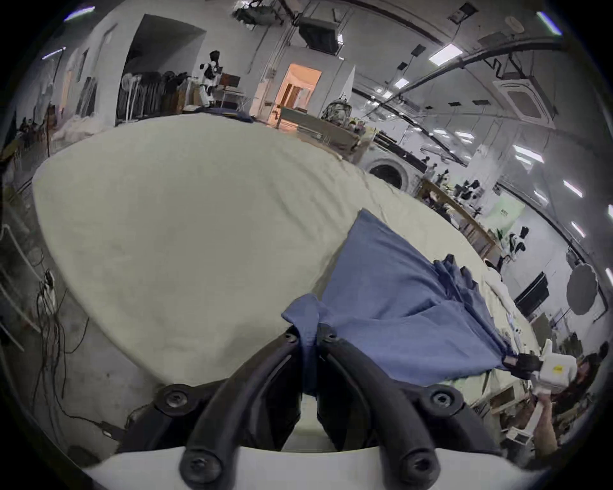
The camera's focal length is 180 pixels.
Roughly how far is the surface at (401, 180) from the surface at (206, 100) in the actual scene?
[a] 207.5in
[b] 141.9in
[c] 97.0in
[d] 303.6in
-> b
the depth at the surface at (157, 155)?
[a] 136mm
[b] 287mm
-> b
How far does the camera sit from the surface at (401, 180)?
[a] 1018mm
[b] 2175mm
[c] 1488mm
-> c
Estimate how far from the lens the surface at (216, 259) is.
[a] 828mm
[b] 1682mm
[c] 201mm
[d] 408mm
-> c
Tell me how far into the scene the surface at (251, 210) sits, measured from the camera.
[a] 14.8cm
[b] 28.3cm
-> b
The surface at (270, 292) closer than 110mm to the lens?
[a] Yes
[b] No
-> b
